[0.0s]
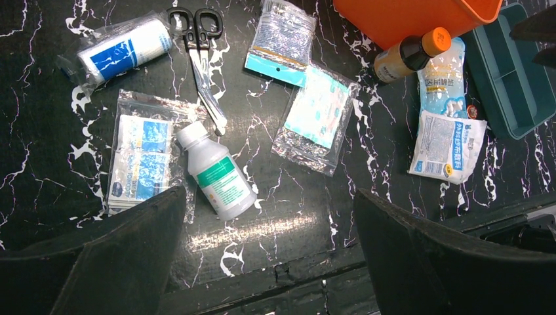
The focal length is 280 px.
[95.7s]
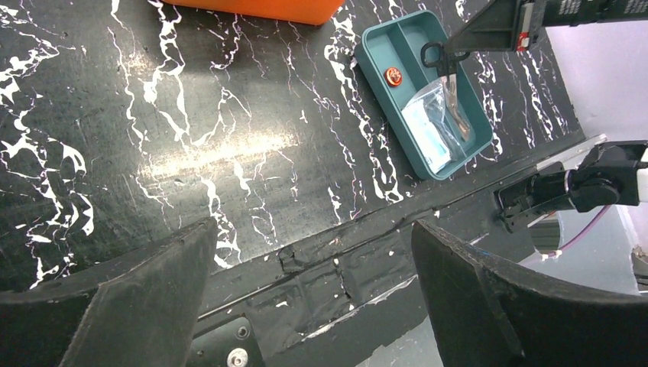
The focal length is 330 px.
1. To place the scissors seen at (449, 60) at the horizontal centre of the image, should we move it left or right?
left
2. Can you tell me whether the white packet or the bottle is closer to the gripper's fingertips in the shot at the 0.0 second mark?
bottle
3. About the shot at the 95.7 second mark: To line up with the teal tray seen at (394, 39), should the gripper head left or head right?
right
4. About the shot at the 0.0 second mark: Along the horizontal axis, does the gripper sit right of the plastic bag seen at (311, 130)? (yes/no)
no
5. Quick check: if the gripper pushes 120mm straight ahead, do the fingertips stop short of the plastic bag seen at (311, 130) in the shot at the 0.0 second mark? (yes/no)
yes
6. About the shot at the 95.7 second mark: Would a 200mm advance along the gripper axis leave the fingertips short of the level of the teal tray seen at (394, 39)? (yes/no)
yes
